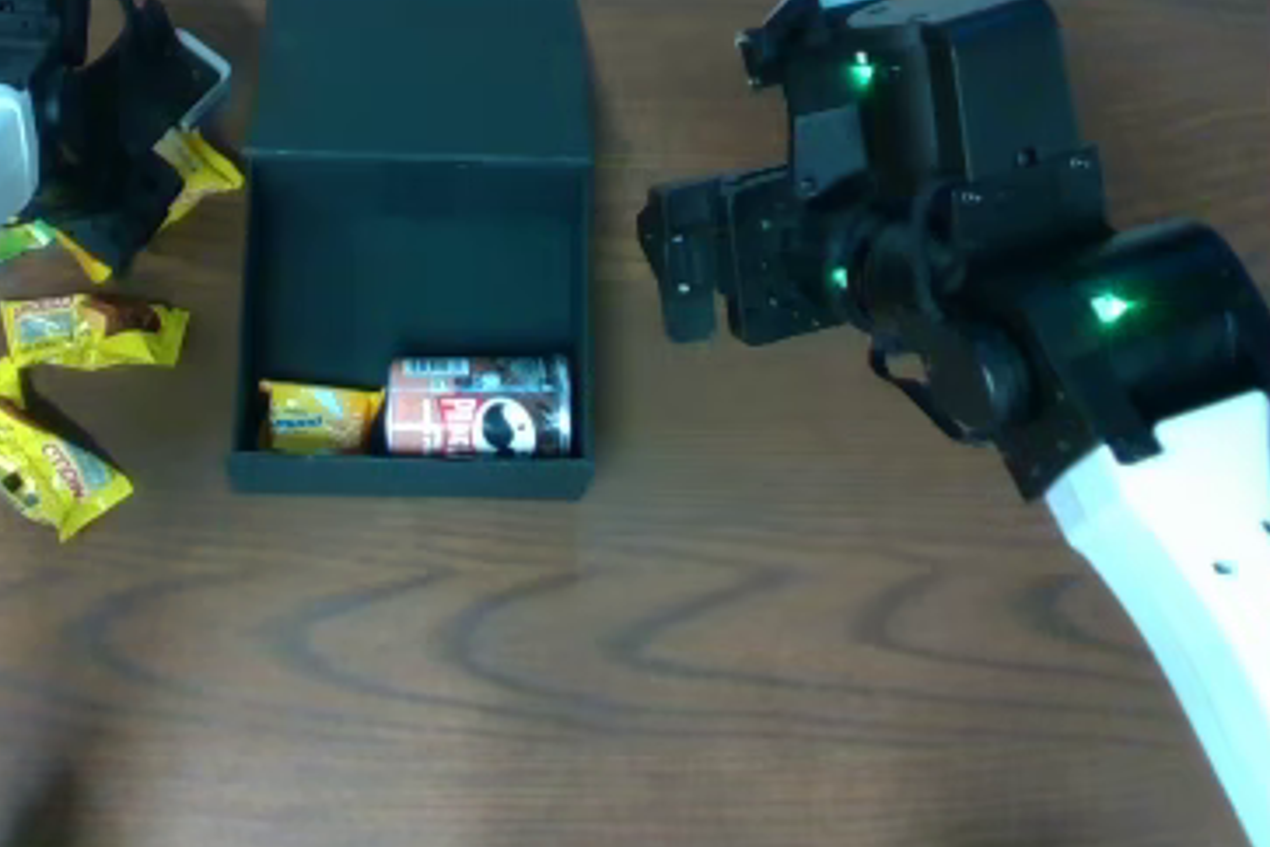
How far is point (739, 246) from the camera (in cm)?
61.7
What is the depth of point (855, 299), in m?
0.582
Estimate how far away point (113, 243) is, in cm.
86.6
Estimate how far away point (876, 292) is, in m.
0.564
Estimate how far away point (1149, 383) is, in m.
0.449
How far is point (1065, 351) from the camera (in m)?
0.453
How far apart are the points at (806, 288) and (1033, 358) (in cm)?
16.6
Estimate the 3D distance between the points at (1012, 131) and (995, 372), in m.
0.082
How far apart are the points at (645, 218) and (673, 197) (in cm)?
6.6
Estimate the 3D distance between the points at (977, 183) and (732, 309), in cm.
14.7
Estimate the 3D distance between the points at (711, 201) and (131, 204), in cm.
36.1
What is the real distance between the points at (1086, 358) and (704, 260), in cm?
20.5
